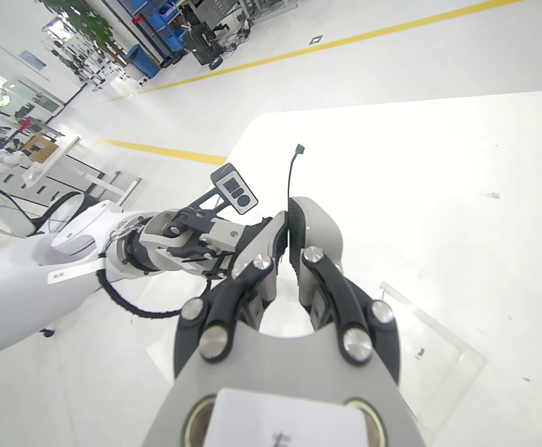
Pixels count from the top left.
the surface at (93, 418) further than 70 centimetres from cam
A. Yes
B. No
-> A. Yes
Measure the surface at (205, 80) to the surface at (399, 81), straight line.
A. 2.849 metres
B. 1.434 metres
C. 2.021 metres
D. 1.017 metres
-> A. 2.849 metres
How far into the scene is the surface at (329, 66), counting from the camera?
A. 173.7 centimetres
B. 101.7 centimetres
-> A. 173.7 centimetres
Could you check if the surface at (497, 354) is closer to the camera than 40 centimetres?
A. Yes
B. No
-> A. Yes
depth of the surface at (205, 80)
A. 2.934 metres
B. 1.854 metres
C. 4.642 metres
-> A. 2.934 metres
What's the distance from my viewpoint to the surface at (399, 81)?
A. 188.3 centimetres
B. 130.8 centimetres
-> B. 130.8 centimetres
